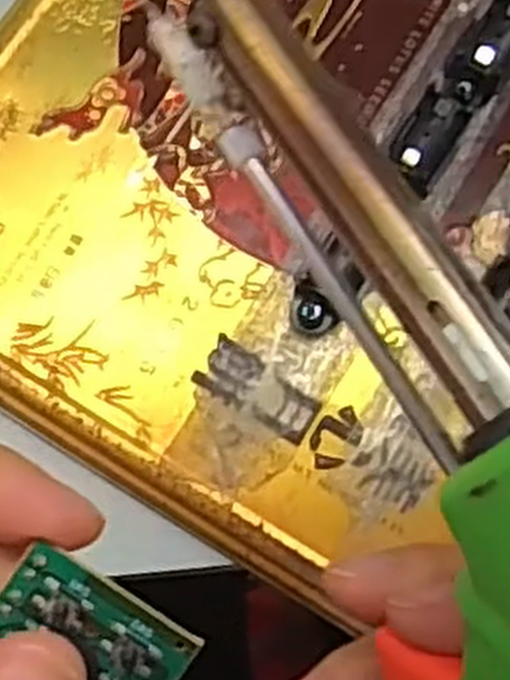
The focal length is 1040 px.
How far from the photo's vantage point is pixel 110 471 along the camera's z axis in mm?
271

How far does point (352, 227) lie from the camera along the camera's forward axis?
0.502ft

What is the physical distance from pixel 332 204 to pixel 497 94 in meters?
0.16

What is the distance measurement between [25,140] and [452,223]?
0.397ft

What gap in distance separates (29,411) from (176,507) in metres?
0.05

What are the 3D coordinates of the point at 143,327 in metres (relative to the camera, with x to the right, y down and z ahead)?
(-0.030, -0.004, 0.277)

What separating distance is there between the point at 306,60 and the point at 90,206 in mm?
137

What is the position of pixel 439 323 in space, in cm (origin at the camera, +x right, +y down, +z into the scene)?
(2.6, -0.2, 14.7)

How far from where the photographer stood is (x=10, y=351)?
0.27 m

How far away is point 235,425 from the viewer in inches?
10.64

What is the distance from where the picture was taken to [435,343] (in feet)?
0.48

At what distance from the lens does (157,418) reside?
272mm

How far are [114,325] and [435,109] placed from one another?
0.341 feet

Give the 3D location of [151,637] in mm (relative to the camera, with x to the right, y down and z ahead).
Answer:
(-15, 43, 156)

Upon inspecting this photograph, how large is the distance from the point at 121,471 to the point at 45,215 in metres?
0.07

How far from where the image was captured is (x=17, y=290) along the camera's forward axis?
0.28 m

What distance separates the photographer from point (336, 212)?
15.4 cm

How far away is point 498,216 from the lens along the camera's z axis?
28.3cm
